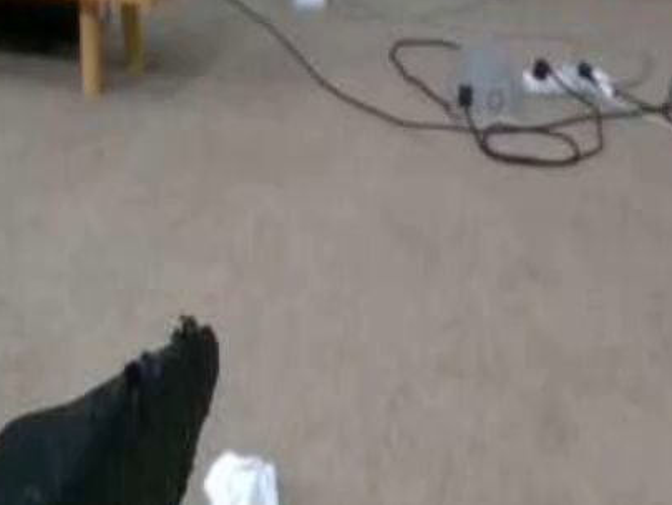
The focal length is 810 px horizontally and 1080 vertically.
Estimate depth: the spot at (x=667, y=366). [centimeters] Answer in JSON. Answer: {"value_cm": 95.3}
Is the spot at (x=165, y=107) further away from the camera than the spot at (x=120, y=484)? Answer in JSON. Answer: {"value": true}
Which sits in front relative to the camera, the spot at (x=389, y=411) or the spot at (x=375, y=78)? Answer in JSON. Answer: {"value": "spot at (x=389, y=411)"}
Is the spot at (x=480, y=15) nearer the camera than the spot at (x=214, y=306), or is it the reverse? Answer in JSON. Answer: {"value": "spot at (x=214, y=306)"}
